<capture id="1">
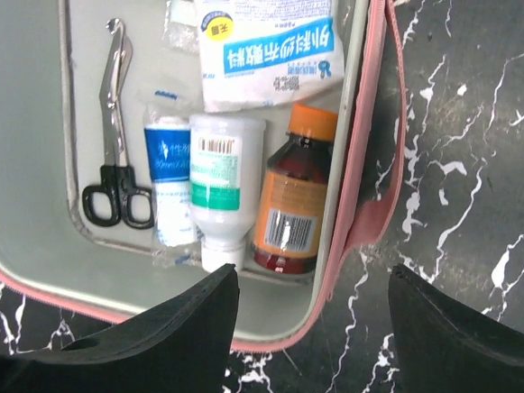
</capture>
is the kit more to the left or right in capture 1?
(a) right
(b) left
a
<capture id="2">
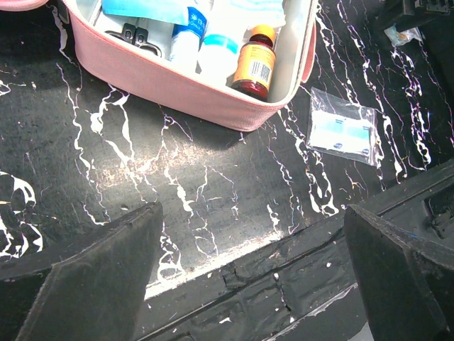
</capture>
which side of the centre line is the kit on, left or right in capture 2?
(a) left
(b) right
a
